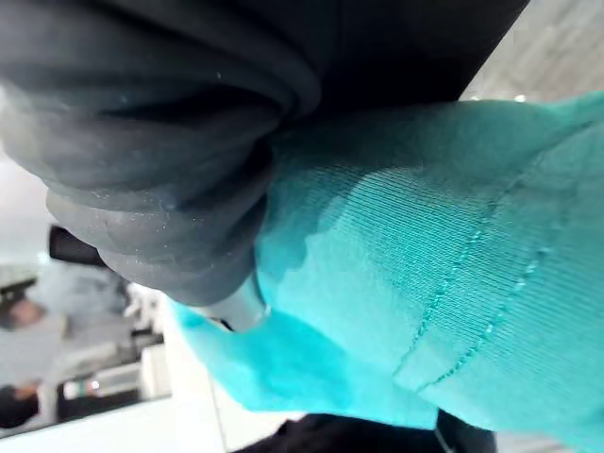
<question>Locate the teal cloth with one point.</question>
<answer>(x=434, y=256)</answer>
